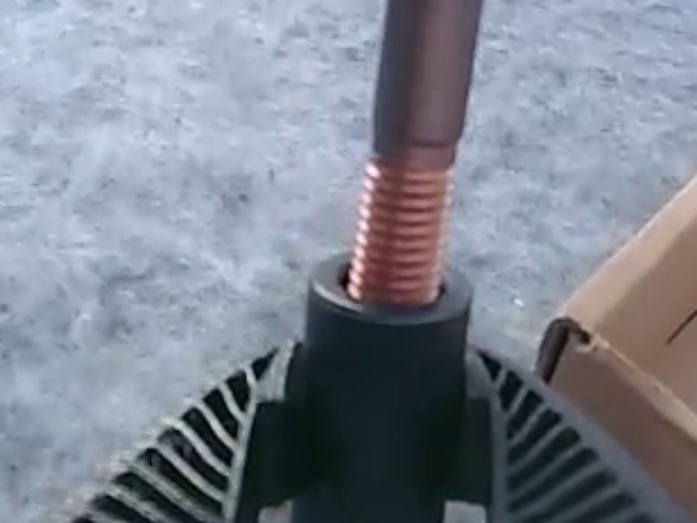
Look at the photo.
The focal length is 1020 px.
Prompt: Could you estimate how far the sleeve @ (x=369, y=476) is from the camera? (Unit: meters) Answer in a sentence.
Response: It's 0.112 m away.

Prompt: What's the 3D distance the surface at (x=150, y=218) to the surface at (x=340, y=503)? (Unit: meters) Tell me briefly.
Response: About 0.129 m, straight-line.

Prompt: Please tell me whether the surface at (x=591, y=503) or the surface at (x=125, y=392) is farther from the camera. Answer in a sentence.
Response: The more distant is the surface at (x=125, y=392).

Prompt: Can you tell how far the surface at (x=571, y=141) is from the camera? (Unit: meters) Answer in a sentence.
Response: I'd estimate 0.253 m.

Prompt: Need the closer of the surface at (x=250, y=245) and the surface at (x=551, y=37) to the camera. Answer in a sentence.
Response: That's the surface at (x=250, y=245).

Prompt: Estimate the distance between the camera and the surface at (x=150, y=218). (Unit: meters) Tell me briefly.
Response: Looks like 0.231 m.

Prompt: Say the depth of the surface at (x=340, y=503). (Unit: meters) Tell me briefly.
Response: Maybe 0.114 m.

